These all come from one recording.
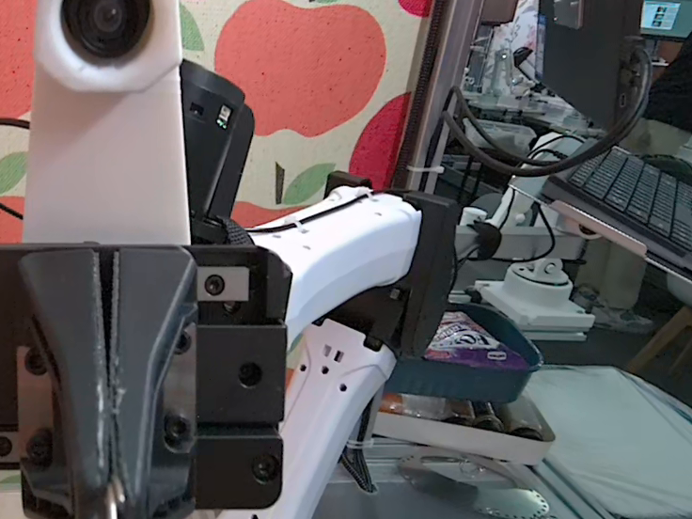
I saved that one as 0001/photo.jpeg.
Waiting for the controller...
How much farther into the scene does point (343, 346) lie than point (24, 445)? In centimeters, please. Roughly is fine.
About 38 centimeters.
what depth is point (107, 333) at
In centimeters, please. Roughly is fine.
About 13 centimeters.
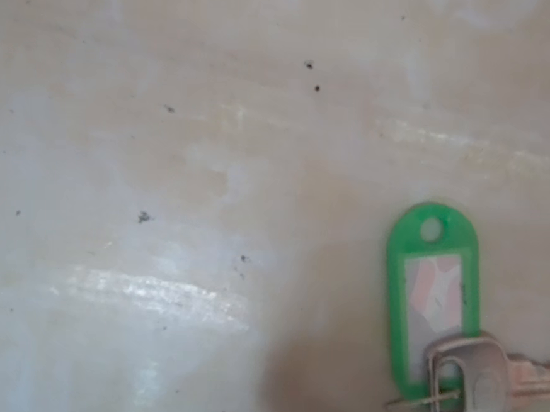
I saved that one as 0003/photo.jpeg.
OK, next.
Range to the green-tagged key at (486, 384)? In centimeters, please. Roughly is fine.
About 10 centimeters.
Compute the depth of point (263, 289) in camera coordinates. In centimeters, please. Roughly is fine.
About 11 centimeters.
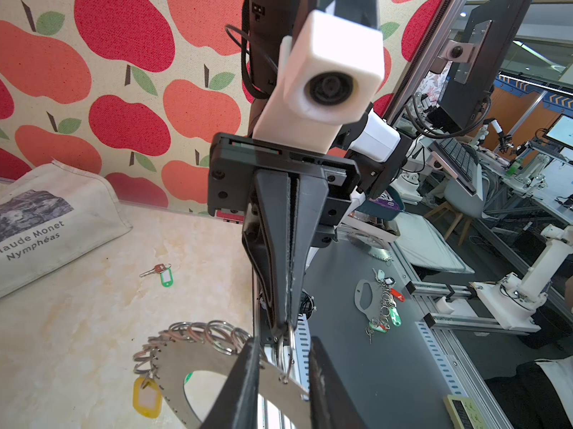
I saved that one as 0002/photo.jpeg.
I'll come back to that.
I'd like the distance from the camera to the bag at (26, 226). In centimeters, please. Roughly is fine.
About 44 centimeters.
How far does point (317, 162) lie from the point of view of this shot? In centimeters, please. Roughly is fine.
About 17 centimeters.
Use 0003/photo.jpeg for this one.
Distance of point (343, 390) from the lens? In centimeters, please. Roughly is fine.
About 11 centimeters.
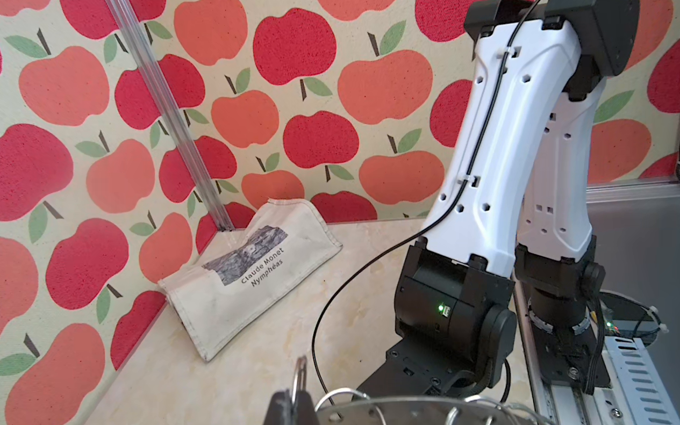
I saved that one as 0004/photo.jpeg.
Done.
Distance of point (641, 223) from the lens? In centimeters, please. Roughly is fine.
About 68 centimeters.
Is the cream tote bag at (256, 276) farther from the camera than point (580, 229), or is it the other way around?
The cream tote bag at (256, 276).
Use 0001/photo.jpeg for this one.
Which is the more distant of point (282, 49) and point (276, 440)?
Point (282, 49).
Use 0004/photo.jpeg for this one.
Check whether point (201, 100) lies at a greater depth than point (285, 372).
Yes.
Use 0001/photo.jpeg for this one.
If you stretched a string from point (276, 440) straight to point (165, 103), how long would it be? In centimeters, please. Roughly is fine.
About 9 centimeters.
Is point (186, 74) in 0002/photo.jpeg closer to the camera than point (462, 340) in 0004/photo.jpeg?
No.
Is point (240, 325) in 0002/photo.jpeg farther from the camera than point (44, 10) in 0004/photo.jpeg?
No.
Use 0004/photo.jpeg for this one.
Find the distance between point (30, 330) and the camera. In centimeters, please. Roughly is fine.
About 56 centimeters.
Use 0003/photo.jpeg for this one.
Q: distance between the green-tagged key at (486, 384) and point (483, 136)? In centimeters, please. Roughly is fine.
About 6 centimeters.
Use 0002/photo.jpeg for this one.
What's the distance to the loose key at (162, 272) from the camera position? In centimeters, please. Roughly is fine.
About 55 centimeters.
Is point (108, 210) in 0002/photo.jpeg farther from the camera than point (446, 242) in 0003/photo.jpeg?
Yes.
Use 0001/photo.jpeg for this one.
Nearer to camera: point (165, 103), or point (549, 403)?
Point (165, 103).
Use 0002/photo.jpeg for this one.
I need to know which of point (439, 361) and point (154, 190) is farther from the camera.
Point (154, 190).
